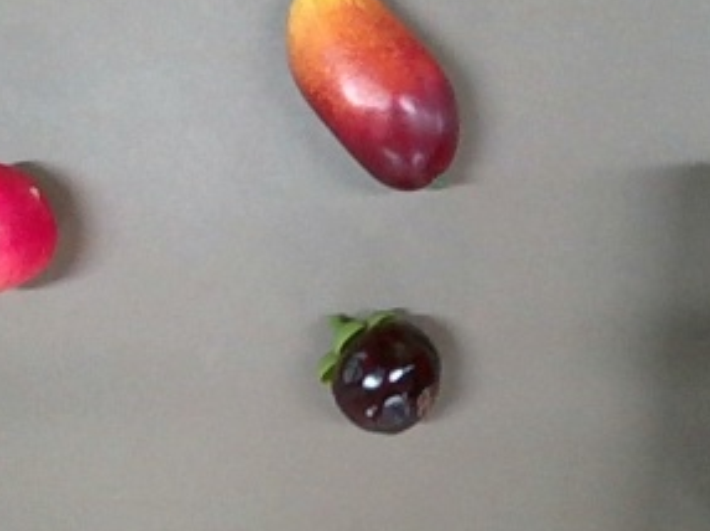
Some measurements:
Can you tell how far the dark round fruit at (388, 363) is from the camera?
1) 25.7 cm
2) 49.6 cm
2)
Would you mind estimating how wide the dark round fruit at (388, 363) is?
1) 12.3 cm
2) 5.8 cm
2)
